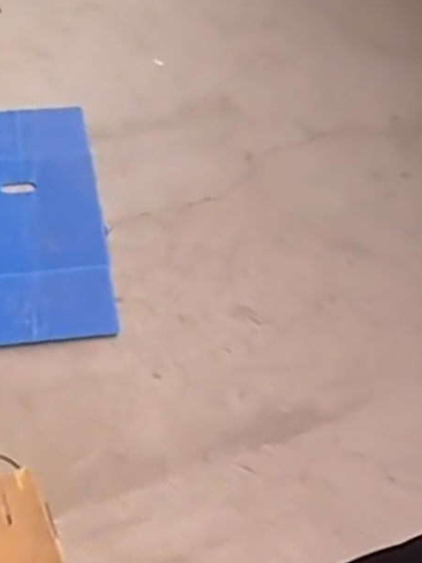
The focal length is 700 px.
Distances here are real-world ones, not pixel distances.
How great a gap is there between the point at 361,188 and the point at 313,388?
0.68 m

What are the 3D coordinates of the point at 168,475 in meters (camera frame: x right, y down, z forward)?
(-0.079, 0.359, 1.292)

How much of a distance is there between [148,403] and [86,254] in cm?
42.4

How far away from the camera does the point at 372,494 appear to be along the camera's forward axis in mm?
1293

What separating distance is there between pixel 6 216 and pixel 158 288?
17.39 inches

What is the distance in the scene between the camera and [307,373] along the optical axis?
1471 mm

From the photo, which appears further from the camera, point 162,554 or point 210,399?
point 210,399

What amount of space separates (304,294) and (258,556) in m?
0.60

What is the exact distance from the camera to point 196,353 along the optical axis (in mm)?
1471

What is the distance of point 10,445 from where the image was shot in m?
1.32

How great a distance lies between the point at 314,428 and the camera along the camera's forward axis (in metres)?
1.35

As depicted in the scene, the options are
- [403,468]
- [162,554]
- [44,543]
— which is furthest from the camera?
[403,468]

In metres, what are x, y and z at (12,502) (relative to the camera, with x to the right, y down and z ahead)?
(-0.147, 0.165, 0.505)

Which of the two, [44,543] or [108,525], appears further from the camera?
[108,525]

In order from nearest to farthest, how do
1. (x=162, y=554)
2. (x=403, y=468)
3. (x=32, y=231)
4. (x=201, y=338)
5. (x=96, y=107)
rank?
(x=162, y=554), (x=403, y=468), (x=201, y=338), (x=32, y=231), (x=96, y=107)

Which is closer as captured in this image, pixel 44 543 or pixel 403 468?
pixel 44 543

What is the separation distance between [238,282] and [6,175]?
0.67m

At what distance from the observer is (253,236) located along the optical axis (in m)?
1.64

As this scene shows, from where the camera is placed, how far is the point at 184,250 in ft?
5.44

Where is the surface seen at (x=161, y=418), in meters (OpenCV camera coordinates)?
(-0.097, 0.266, 1.355)

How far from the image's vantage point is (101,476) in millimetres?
1214

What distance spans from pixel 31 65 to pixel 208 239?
0.88 metres

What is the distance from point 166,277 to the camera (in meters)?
1.60
